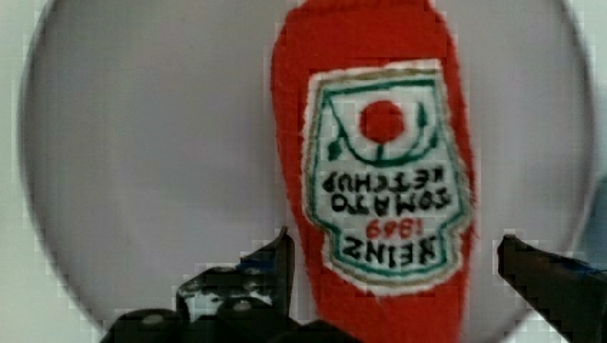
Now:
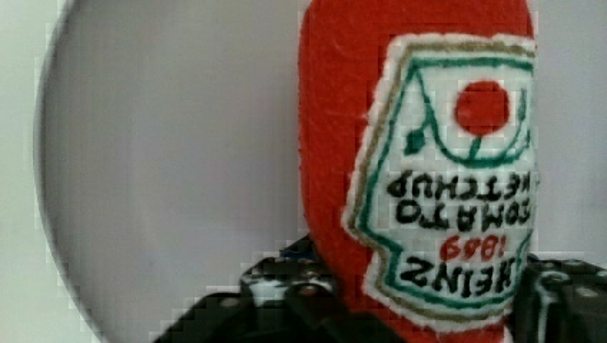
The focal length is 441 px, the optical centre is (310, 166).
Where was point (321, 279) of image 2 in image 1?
on the gripper
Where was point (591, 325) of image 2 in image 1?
on the gripper
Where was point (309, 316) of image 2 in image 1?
on the gripper
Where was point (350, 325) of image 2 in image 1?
on the gripper
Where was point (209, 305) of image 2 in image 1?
on the gripper
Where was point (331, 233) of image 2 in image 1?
moved
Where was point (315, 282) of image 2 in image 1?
on the gripper
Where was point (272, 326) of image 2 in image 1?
on the gripper
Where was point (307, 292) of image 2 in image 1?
on the gripper
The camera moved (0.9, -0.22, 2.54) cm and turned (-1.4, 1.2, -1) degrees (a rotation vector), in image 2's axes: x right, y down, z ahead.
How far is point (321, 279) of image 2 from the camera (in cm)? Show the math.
In image 1: it moves with the camera, so can't triangulate
Estimated depth: about 11.6 cm
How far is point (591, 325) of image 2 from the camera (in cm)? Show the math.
In image 1: it moves with the camera, so can't triangulate
Estimated depth: about 8.8 cm
